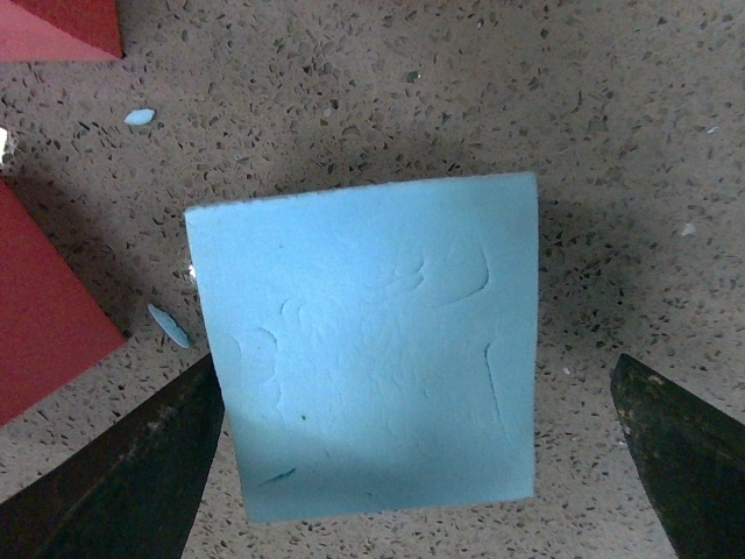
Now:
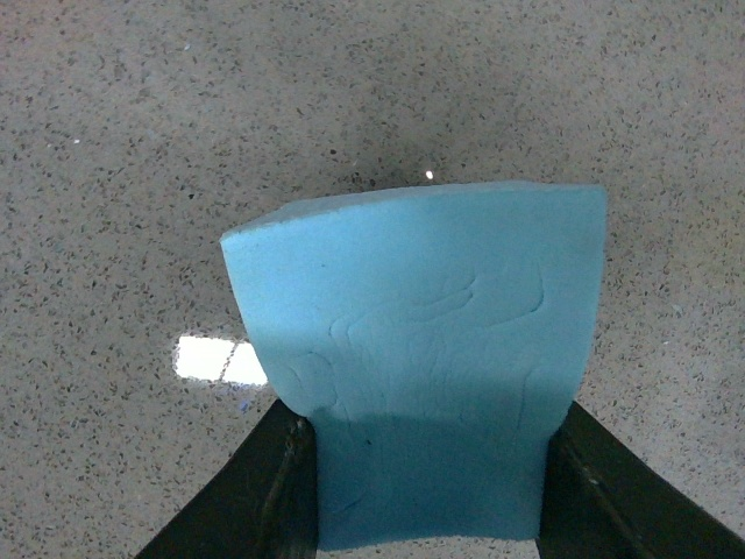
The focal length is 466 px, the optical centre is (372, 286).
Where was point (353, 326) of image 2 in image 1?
moved
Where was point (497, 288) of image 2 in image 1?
moved
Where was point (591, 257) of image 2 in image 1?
moved
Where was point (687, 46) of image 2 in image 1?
out of view
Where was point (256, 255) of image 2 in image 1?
moved
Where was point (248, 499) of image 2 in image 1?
on the gripper
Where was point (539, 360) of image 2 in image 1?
moved
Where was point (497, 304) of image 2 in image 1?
moved
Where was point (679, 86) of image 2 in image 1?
out of view
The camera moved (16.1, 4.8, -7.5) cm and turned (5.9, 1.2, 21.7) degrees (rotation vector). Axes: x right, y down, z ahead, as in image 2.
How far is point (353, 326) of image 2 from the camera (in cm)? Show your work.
Match in image 1: it moved, so can't triangulate
Depth ≈ 7.3 cm
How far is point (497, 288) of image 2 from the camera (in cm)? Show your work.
Match in image 1: it moved, so can't triangulate
Depth ≈ 7.1 cm
